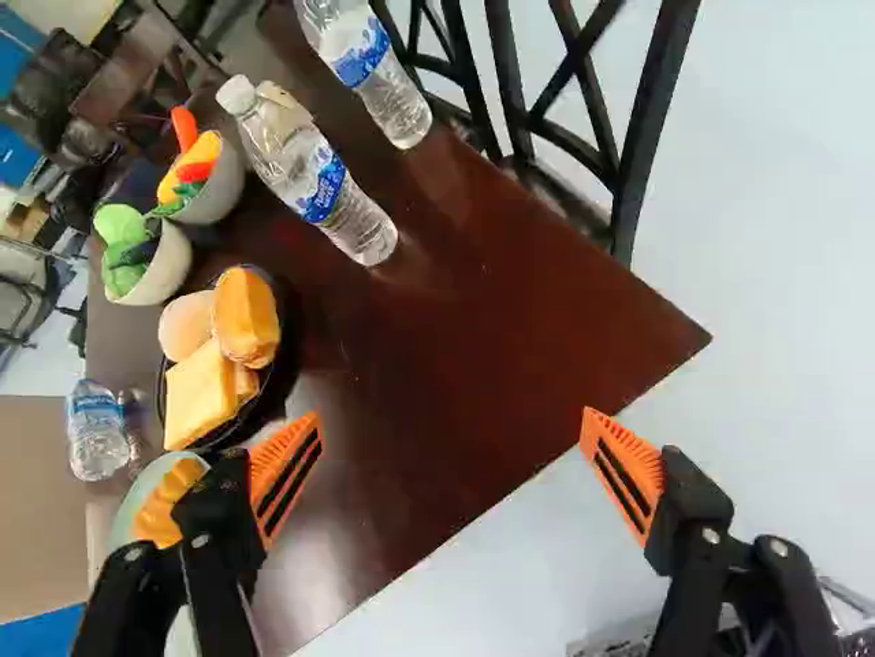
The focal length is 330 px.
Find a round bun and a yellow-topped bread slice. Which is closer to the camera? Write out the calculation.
Round bun: at (186, 325), depth ≈ 43.9 cm
Yellow-topped bread slice: at (201, 392), depth ≈ 39.7 cm
Comparison: 39.7 < 43.9
Answer: yellow-topped bread slice
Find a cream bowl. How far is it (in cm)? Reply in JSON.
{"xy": [168, 270], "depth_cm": 52.8}
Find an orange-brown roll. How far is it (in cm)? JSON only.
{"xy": [248, 316], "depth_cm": 38.1}
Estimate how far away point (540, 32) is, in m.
1.367
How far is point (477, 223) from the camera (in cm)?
34.9
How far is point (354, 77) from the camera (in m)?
0.336
